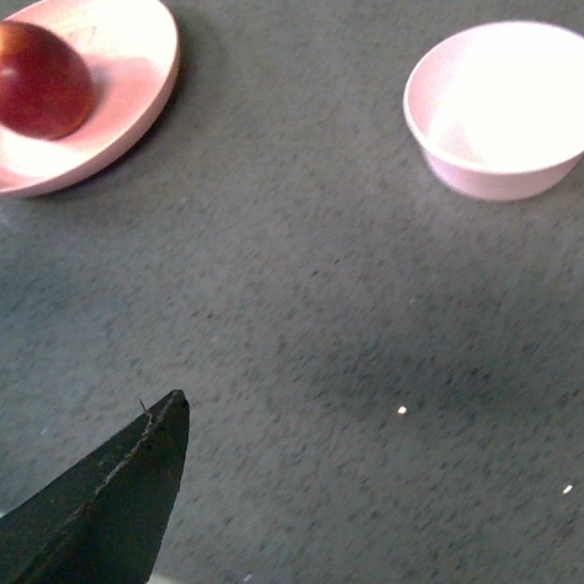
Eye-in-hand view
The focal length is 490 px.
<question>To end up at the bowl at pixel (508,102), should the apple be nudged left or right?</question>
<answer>right</answer>
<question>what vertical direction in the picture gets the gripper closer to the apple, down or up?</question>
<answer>up</answer>
